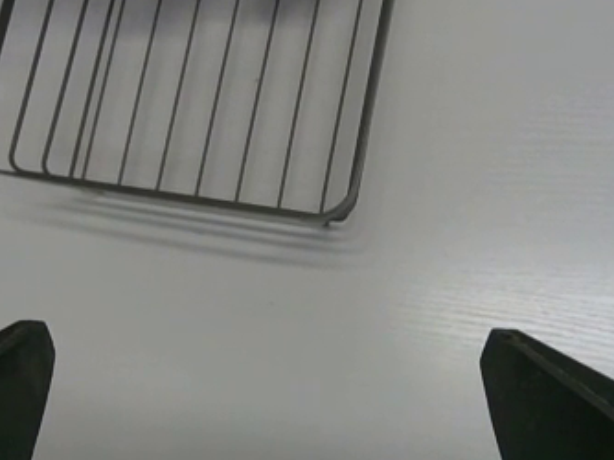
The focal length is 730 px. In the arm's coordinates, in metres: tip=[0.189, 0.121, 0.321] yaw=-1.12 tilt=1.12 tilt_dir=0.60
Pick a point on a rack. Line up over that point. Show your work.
Rack: at (190, 102)
Where the gripper would land: (414, 392)
Error right in the picture ≈ -0.152 m
Error up in the picture ≈ 0.212 m
Picture right, in the arm's axes = (cos(yaw), sin(yaw)) = (cos(-1.12), sin(-1.12)) = (0.436, -0.900)
Picture up, in the arm's axes = (-sin(yaw), cos(yaw)) = (0.900, 0.436)
Move = error right × picture right + error up × picture up = -0.152 × (0.436, -0.900) + 0.212 × (0.900, 0.436) = (0.125, 0.229) m
Target = tip + move = (0.189, 0.121) + (0.125, 0.229) = (0.314, 0.350) m
Distance to move = √(0.125² + 0.229²) = 0.261 m
Lined up to begin with (within 0.02 m)? 0.261 ≥ 0.02, so no
